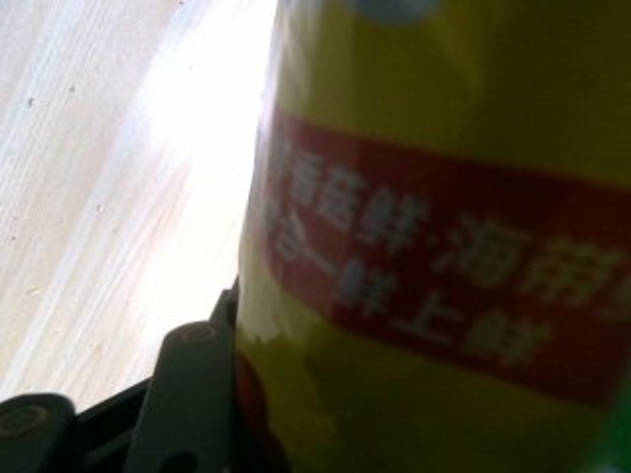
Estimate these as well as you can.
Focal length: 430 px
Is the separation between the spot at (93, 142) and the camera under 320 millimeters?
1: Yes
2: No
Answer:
1
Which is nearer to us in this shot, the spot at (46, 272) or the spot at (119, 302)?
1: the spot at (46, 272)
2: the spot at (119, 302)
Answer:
1
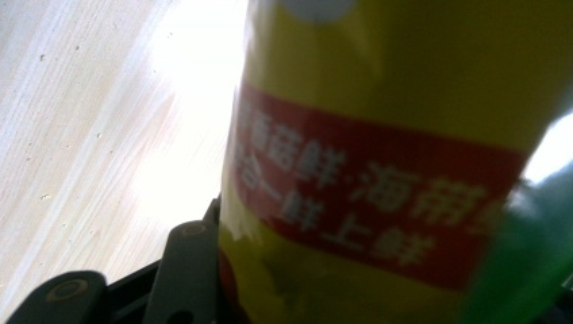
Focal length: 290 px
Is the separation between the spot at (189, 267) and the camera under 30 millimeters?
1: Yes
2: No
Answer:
2
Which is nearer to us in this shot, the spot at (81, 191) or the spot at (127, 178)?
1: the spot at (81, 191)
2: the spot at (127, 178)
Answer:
1
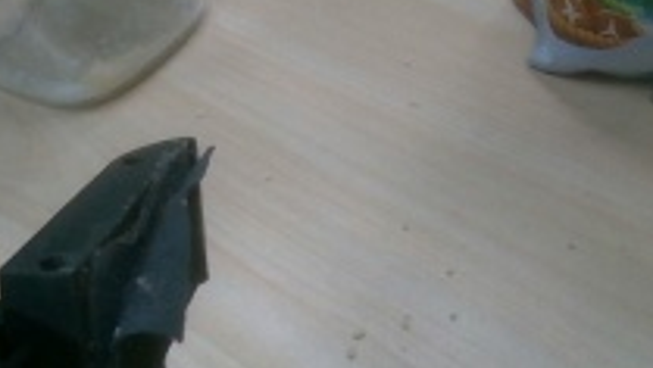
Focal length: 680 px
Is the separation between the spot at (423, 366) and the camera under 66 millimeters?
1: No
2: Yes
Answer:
1
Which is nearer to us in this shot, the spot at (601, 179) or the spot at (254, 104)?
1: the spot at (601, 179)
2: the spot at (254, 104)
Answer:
1
